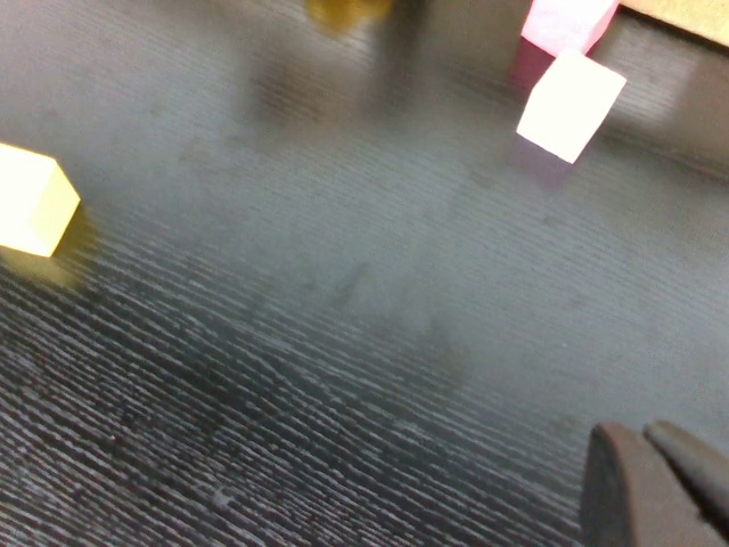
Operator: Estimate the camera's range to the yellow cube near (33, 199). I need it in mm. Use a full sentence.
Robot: From where the picture was taken, the yellow cube near (33, 199) is about 320 millimetres away.
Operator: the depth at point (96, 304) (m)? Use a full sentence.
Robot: The distance from the camera to point (96, 304) is 0.331 metres.
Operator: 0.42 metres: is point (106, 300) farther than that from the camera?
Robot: No
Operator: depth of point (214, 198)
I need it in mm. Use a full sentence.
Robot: From the viewpoint of this photo, point (214, 198) is 359 millimetres away.
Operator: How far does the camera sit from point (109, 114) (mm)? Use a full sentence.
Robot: The depth of point (109, 114) is 375 millimetres.
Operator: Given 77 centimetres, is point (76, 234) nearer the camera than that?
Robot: Yes
